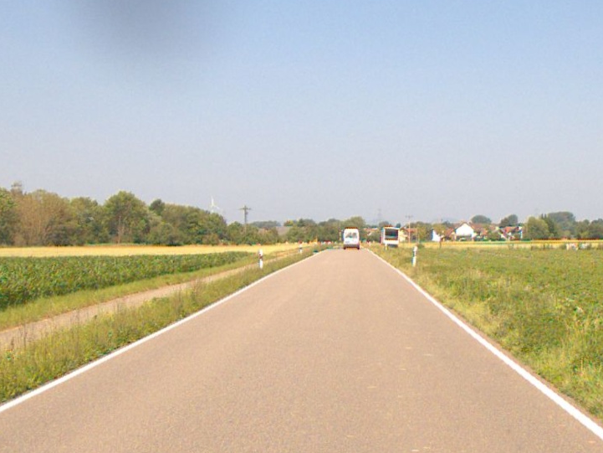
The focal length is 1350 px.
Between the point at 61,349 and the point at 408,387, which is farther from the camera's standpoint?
the point at 61,349

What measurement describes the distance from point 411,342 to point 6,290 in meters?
17.4

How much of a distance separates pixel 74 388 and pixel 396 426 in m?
5.07

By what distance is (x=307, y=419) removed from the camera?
11489 millimetres

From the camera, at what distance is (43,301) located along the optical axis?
3756 centimetres

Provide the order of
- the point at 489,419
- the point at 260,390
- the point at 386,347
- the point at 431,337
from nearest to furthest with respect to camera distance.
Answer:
the point at 489,419 < the point at 260,390 < the point at 386,347 < the point at 431,337

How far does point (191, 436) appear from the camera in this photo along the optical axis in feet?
35.2

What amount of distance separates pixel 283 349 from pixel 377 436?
28.6 ft

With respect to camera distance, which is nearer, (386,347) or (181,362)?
(181,362)

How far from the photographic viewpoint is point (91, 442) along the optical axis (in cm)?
1080

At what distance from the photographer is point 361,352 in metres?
18.4

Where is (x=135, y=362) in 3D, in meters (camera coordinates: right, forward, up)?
(-2.19, 18.04, -1.72)

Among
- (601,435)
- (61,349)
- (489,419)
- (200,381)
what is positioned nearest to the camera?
(601,435)

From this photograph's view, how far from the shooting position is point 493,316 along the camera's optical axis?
24.3 metres

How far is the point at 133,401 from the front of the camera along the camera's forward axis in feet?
44.5

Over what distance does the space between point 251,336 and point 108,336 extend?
113 inches

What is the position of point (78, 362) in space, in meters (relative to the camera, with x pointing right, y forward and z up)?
(-2.93, 17.99, -1.72)

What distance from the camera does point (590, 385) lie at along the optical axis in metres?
13.7

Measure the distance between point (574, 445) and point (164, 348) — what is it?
423 inches

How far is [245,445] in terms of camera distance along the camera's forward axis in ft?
33.2

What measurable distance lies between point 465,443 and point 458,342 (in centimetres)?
1029

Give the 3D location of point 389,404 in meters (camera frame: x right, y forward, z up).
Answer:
(0.82, 12.67, -1.59)
